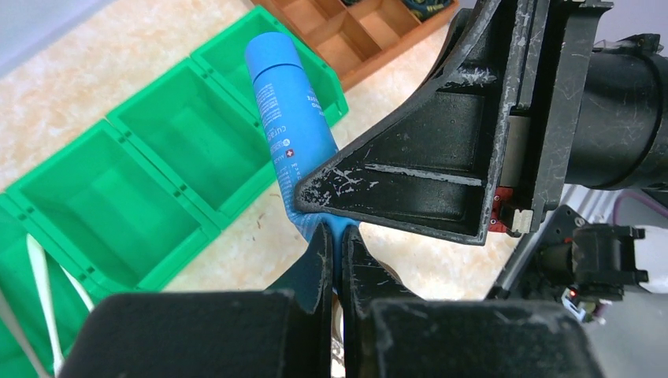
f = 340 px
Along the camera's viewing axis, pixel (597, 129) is 12.8 centimeters out.
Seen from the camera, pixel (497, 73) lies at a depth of 12.2 centimeters.
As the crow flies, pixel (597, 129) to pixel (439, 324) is 13.6 centimeters.
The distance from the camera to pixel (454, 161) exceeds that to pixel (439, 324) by 10.6 centimeters.
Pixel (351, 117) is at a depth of 52.3 centimeters.
